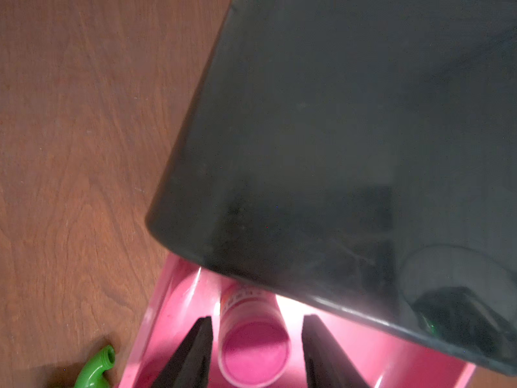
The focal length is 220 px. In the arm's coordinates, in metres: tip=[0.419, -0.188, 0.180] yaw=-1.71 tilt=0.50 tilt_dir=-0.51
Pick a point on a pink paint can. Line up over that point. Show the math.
Pink paint can: pixel (254, 338)
Spot straight below the gripper: (258, 317)
Gap right in the picture: about -0.002 m
Gap up in the picture: about -0.009 m
Picture right, in the arm's axes = (cos(yaw), sin(yaw)) = (cos(-1.71), sin(-1.71)) = (-0.139, -0.990)
Picture up, in the arm's axes = (-sin(yaw), cos(yaw)) = (0.990, -0.139)
Move = gap right * picture right + gap up * picture up = -0.002 * (-0.139, -0.990) + (-0.009) * (0.990, -0.139) = (-0.009, 0.003) m
Goal = tip + move = (0.419, -0.188) + (-0.009, 0.003) = (0.410, -0.185) m
Distance to move = sqrt((-0.009)^2 + 0.003^2) = 0.009 m
Already lined up (within 0.02 m)? 0.009 < 0.02, so yes
